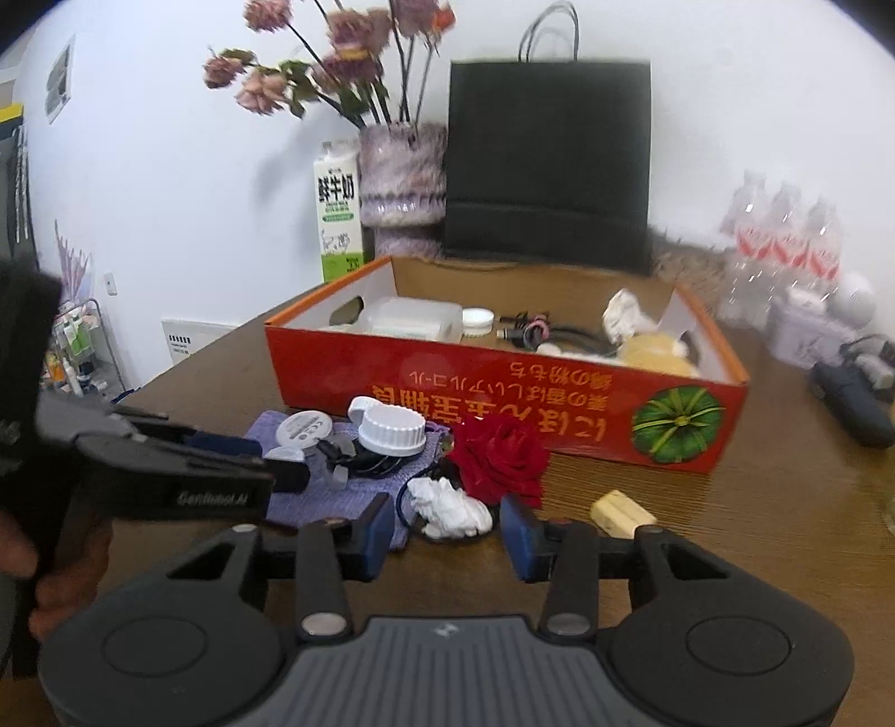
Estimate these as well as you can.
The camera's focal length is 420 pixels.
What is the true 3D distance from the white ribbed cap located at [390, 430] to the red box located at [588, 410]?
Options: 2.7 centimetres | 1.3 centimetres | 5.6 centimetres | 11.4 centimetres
11.4 centimetres

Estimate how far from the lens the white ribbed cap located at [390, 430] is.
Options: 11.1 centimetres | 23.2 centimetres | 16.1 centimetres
23.2 centimetres

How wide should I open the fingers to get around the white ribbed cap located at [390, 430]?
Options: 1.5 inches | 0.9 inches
1.5 inches

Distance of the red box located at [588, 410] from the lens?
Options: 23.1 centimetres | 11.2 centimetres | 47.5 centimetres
23.1 centimetres

